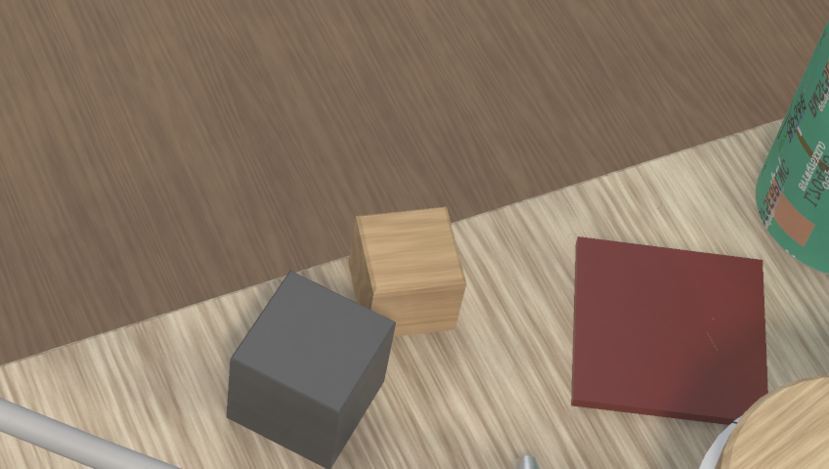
**Question:** Checking: how far is the tile near (668, 331) from the block near (409, 269)? Use cm.
**Answer:** 10.3 cm

**Question:** Quick one: depth of the surface at (237, 409)? Use cm.
**Answer:** 64.4 cm

**Question:** Please tell me the depth of the tile near (668, 331) as seen from the camera. Use cm.
**Answer:** 68.9 cm

